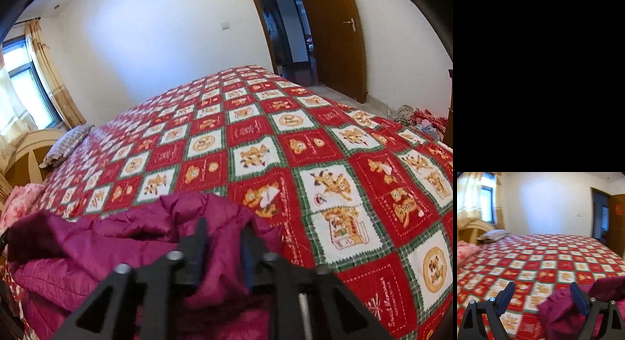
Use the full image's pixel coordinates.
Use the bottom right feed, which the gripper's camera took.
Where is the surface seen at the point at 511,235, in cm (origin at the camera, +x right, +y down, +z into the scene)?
(-57.1, -39.9, 144.6)

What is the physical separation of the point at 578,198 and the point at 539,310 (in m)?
2.490

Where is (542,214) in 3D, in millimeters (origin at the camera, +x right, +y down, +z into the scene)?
(44, -1122, 1949)

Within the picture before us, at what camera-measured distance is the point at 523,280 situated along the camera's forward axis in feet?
1.146

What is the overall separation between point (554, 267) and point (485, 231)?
1499 millimetres

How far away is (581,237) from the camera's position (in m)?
1.103

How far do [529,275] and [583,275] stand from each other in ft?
0.877

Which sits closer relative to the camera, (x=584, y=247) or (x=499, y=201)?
(x=584, y=247)

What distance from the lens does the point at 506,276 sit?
1.215ft

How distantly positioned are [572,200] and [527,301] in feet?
7.817

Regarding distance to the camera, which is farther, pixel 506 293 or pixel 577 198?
pixel 577 198

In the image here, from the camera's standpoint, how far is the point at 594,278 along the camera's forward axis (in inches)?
12.44

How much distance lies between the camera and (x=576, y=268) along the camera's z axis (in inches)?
15.73

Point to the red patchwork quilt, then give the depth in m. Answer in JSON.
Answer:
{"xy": [528, 262], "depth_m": 0.491}

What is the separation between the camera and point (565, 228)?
2038 millimetres

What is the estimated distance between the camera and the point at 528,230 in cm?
216.5

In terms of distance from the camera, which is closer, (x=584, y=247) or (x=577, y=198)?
(x=584, y=247)

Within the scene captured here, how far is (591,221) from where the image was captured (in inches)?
72.06
